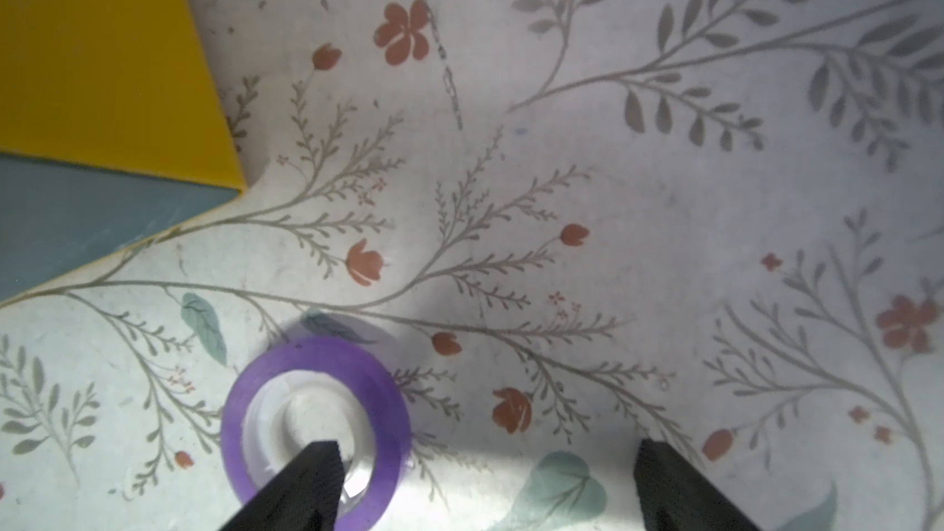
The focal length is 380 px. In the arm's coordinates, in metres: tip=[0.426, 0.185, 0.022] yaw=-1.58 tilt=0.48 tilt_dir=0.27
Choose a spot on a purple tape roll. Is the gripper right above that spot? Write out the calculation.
Purple tape roll: at (336, 358)
Going straight down, the gripper lands at: (494, 448)
Error right in the image ≈ -0.045 m
Error up in the image ≈ 0.023 m
Image right, in the arm's axes = (cos(yaw), sin(yaw)) = (cos(-1.58), sin(-1.58)) = (-0.009, -1.000)
Image up, in the arm's axes = (-sin(yaw), cos(yaw)) = (1.000, -0.009)
Move = error right × image right + error up × image up = -0.045 × (-0.009, -1.000) + 0.023 × (1.000, -0.009) = (0.023, 0.045) m
Goal = tip + move = (0.426, 0.185) + (0.023, 0.045) = (0.449, 0.230) m
Distance to move = √(0.023² + 0.045²) = 0.051 m
Lined up (within 0.02 m)? 0.051 ≥ 0.02, so no
